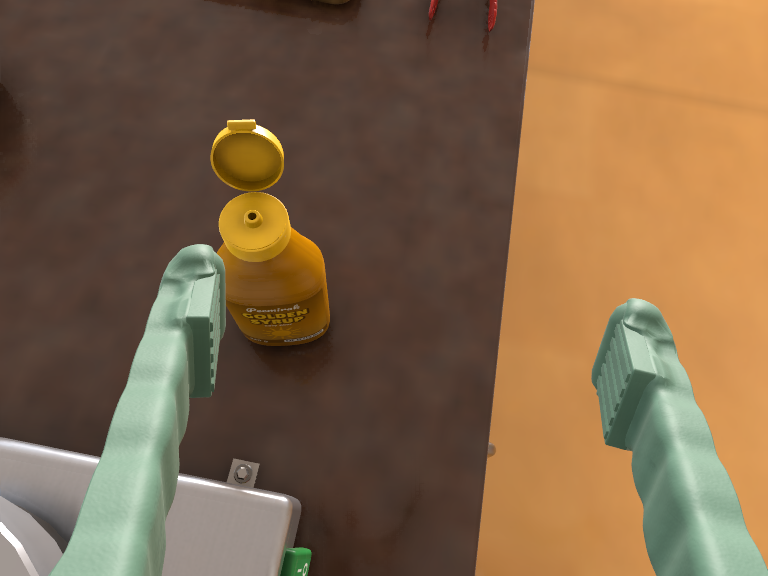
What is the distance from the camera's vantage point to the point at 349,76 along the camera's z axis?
554 mm

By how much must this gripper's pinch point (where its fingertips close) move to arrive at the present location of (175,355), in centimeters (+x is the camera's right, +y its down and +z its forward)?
(-5.7, 0.6, -5.4)

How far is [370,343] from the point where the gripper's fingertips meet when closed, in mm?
272

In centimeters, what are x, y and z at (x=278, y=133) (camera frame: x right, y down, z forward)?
(-10.2, -14.9, 52.2)

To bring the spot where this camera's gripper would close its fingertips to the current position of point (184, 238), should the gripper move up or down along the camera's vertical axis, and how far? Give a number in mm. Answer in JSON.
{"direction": "up", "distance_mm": 52}

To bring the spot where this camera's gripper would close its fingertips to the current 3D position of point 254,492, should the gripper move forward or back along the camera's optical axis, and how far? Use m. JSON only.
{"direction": "forward", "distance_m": 0.144}

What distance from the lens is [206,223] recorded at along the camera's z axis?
1.573ft

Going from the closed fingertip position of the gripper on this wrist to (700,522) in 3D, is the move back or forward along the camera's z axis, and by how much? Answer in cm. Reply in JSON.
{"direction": "back", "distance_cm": 8.0}

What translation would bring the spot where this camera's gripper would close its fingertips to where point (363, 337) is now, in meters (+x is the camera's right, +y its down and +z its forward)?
(-0.027, 0.032, 0.271)

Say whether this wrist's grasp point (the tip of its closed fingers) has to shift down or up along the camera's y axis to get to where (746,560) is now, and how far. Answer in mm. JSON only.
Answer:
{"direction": "down", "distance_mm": 36}

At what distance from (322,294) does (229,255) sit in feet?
0.247

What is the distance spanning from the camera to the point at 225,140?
0.285 metres

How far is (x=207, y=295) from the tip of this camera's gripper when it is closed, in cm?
6.5

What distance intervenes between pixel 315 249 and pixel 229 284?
5.8 cm

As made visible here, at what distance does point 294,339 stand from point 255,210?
0.501 feet

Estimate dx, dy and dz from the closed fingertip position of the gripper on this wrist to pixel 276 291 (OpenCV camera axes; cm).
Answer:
(-7.7, -0.7, 16.1)

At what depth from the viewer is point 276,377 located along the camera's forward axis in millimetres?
430

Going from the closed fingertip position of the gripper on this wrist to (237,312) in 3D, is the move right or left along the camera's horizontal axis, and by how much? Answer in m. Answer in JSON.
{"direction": "left", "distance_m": 0.110}

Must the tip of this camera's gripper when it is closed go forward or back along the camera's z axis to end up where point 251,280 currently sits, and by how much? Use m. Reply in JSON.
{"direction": "forward", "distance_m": 0.150}

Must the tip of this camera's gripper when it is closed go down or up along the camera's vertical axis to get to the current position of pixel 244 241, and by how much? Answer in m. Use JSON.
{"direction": "up", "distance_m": 0.034}
